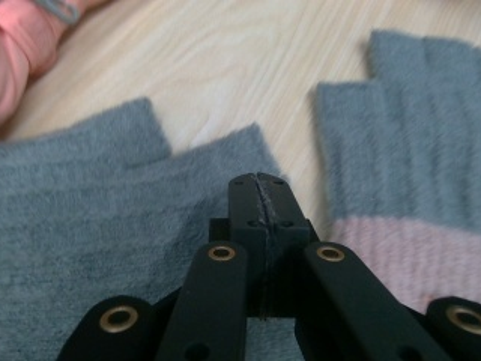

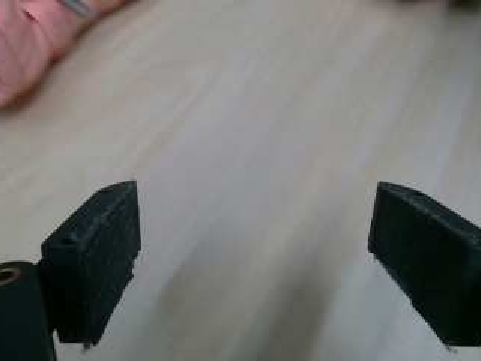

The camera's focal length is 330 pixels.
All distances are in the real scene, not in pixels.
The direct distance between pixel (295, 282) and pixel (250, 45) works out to 136 mm.
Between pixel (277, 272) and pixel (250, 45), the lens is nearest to pixel (277, 272).
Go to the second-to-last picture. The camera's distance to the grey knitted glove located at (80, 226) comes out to 99 mm.
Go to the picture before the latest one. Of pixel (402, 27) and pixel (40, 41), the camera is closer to pixel (40, 41).
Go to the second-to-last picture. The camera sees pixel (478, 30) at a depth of 176 mm.
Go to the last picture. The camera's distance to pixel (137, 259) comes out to 126 mm.
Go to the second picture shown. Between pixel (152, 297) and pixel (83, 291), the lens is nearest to pixel (83, 291).
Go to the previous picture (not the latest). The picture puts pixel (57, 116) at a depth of 135 mm.
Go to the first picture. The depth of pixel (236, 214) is 83 mm.
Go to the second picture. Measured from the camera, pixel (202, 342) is 112 mm away.
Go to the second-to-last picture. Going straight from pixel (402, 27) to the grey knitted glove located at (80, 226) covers 179 mm.
